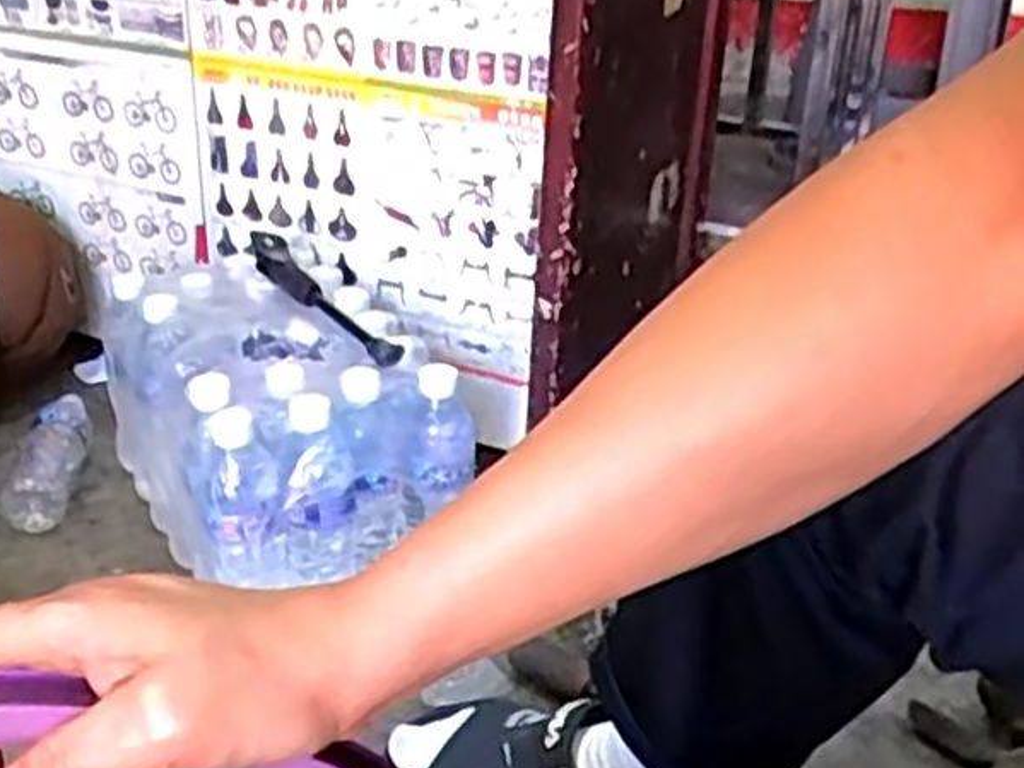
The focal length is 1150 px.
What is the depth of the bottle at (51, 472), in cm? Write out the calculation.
Edges: (75, 393), (22, 532)
Physical size ≈ 15.4 cm
Size in pixels = √((75 - 22)² + (532 - 393)²) = 149 px
Depth = focal length × physical size / size in pixels = 1150 × 15.4 / 149 = 118.9 cm
